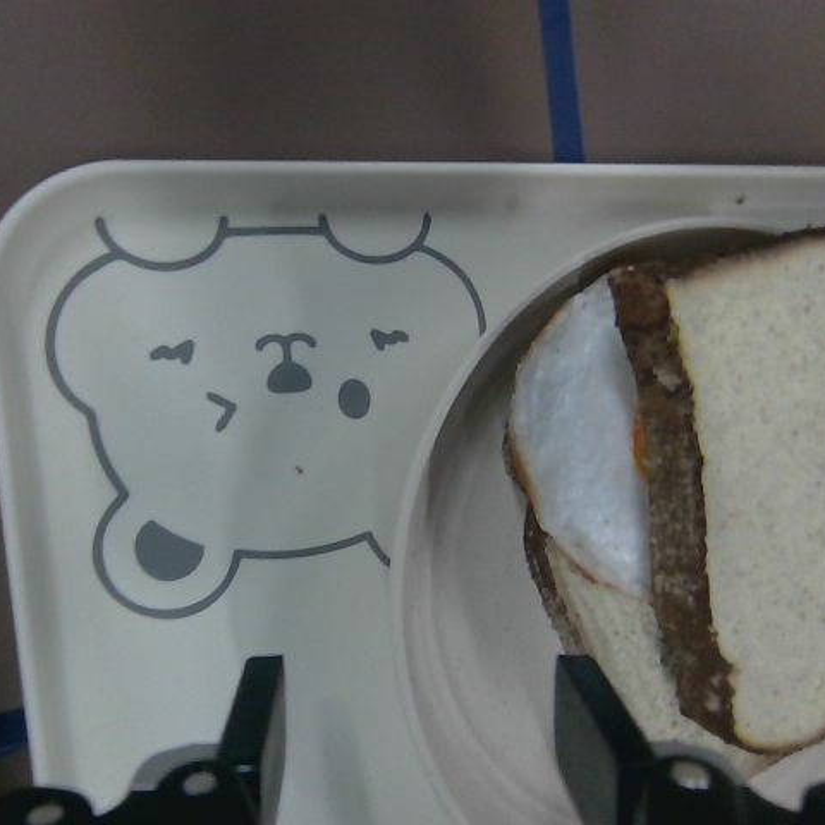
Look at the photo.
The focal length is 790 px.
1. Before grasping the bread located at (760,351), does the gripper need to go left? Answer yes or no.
no
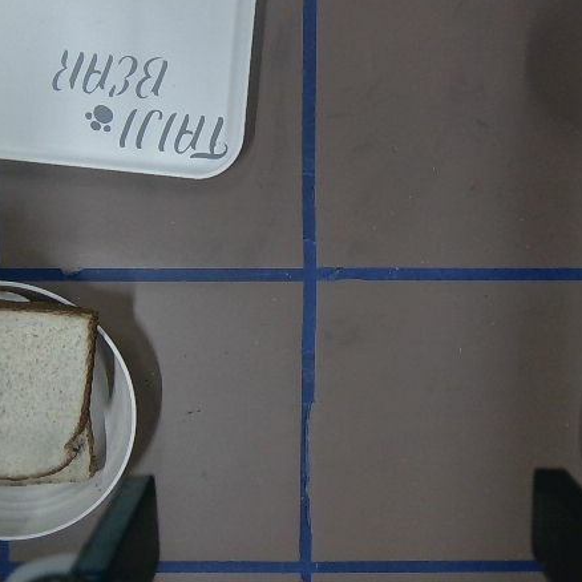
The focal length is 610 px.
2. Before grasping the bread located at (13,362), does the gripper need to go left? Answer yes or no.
yes
